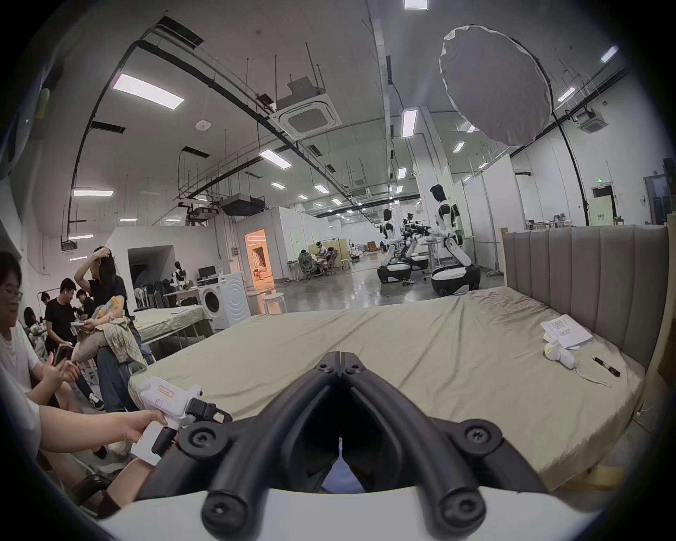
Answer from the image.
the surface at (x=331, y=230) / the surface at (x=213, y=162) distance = 20ft.
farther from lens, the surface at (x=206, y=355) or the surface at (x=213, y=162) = The surface at (x=213, y=162).
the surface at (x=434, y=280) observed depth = 9ft.
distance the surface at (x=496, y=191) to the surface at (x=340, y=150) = 22ft.
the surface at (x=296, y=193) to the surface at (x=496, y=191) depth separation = 22ft.
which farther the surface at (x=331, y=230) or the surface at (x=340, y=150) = The surface at (x=331, y=230).
